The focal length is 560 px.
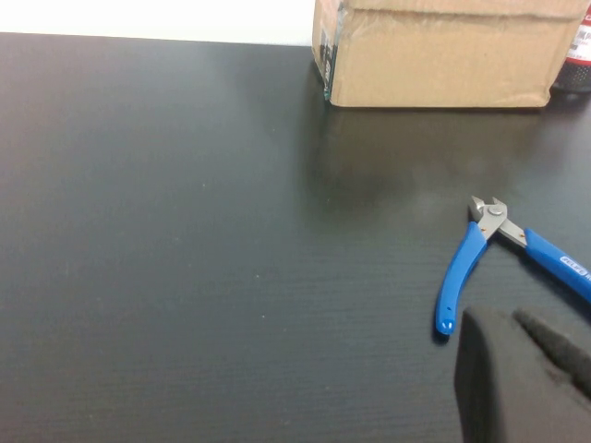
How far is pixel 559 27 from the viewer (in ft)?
1.455

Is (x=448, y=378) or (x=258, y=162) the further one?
(x=258, y=162)

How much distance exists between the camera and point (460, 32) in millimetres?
442

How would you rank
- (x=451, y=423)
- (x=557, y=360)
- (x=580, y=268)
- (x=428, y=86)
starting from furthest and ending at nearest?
(x=428, y=86), (x=580, y=268), (x=451, y=423), (x=557, y=360)

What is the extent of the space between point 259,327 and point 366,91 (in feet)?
0.876

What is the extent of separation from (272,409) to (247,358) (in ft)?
0.098

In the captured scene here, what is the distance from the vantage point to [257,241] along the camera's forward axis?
0.334 metres

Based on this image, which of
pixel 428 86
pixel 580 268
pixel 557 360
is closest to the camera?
pixel 557 360

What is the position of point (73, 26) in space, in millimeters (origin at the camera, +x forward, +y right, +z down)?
(579, -225, -209)

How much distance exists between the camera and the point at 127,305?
0.290 m

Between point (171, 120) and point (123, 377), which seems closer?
point (123, 377)

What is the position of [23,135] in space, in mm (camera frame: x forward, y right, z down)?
(418, -200, -70)

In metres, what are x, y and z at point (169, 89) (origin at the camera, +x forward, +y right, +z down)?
(0.492, -0.108, -0.123)

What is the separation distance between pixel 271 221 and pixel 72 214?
0.401 ft

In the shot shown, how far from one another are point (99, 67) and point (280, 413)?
0.398m

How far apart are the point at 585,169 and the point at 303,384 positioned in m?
0.286

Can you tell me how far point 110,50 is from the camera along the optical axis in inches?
21.85

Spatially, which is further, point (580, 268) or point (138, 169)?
point (138, 169)

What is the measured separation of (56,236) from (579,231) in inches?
12.61

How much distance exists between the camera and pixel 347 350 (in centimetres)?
27.4

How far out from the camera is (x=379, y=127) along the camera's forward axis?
0.452 meters

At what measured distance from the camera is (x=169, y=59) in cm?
54.2

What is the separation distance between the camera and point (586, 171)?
0.411 meters
